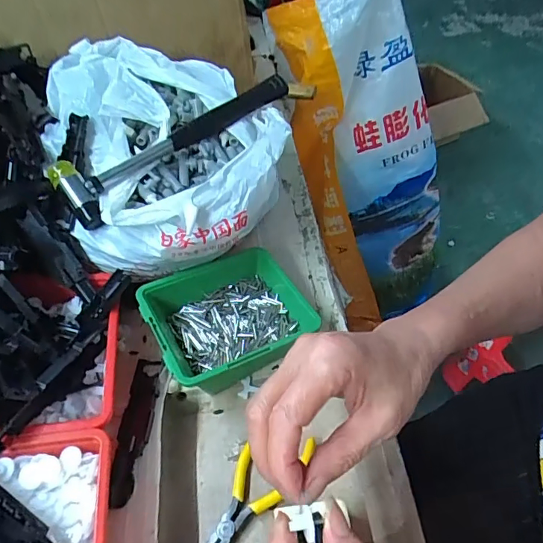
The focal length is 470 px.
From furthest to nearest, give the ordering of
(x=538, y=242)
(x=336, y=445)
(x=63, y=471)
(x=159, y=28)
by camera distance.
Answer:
1. (x=159, y=28)
2. (x=538, y=242)
3. (x=63, y=471)
4. (x=336, y=445)

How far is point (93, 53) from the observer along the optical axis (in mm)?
500

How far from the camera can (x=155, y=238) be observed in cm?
38.2

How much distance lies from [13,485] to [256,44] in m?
0.747

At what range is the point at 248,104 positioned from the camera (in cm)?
48.1

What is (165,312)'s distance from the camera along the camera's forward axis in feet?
1.402

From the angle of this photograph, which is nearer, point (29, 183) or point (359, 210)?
point (29, 183)

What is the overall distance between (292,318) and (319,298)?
50mm

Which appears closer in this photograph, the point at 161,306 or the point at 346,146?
the point at 161,306

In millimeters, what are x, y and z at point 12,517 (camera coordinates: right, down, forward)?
(-158, 149, 287)

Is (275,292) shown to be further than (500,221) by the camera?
No

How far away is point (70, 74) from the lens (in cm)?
48.5

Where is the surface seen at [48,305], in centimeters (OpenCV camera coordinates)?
(-20.2, 3.1, 42.8)

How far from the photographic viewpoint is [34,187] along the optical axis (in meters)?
0.420

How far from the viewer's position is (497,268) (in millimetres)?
368

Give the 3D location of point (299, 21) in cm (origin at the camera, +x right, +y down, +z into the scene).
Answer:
(4.3, -38.3, 72.3)

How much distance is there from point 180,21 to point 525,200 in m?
1.269

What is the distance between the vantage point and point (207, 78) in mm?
497

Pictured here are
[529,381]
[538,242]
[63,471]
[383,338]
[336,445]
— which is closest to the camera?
[336,445]

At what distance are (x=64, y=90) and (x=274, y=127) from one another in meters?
0.224

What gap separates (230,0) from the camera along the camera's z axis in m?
0.504

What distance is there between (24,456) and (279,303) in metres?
0.227

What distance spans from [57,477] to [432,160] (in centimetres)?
79.8
